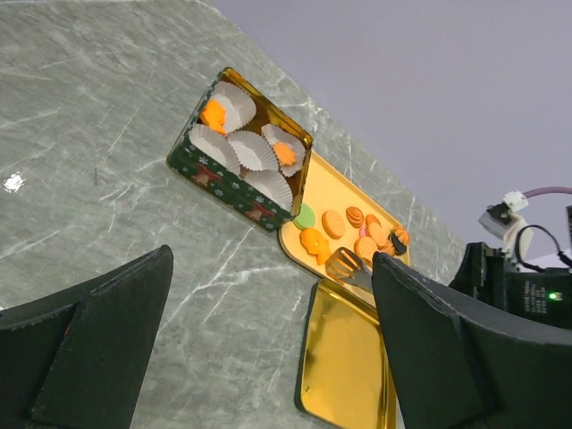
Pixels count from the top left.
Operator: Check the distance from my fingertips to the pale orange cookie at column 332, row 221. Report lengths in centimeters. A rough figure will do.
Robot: Approx. 43 cm.
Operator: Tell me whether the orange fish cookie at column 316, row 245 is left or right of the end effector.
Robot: Right.
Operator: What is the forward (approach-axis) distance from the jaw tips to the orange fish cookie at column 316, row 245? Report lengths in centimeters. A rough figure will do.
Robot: Approx. 21 cm.
